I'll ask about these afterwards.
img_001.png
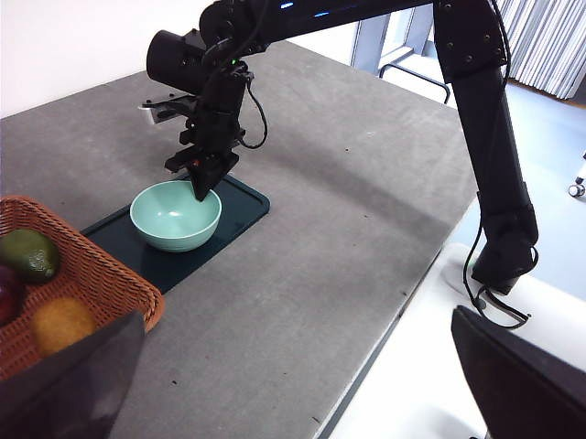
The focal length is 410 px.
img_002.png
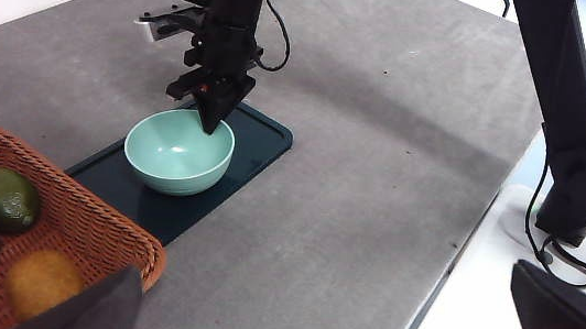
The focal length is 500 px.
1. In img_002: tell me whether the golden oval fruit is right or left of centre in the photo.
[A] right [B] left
[B]
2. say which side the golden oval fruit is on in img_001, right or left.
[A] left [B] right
[A]
